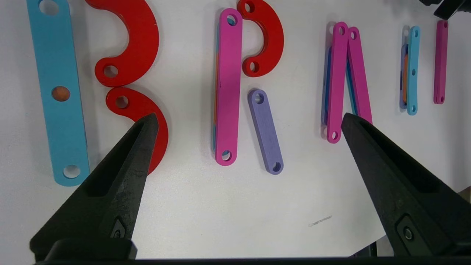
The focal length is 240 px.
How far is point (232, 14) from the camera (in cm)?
19.3
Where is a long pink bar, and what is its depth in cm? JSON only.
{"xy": [228, 84], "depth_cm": 20.0}
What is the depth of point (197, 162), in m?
0.21
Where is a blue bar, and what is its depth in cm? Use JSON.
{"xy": [57, 92], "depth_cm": 14.8}
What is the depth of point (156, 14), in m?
0.18
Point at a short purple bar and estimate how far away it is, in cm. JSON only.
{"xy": [266, 130], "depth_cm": 22.6}
